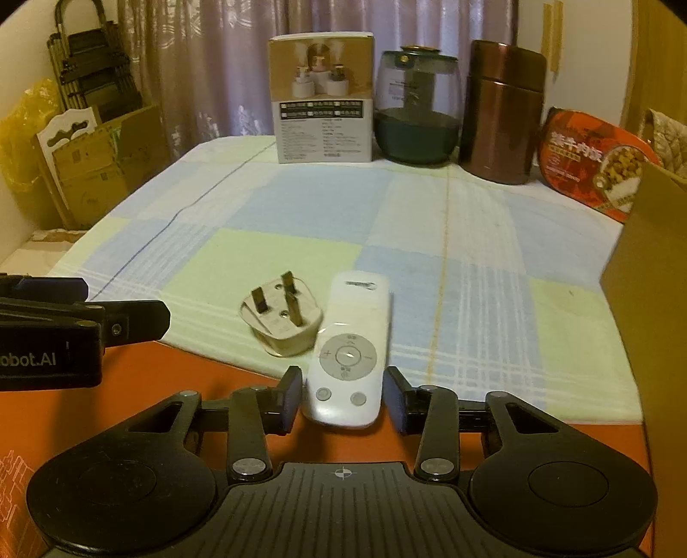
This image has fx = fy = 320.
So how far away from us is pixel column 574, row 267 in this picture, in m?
Maybe 0.251 metres.
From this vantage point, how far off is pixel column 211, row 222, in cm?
Approximately 31.5 centimetres.
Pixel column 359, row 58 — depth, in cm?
About 31.3 centimetres.
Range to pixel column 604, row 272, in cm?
Estimated at 22.5 centimetres.
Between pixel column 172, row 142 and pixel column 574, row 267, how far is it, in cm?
About 179.8 centimetres apart.
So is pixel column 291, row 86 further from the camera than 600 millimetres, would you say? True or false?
False
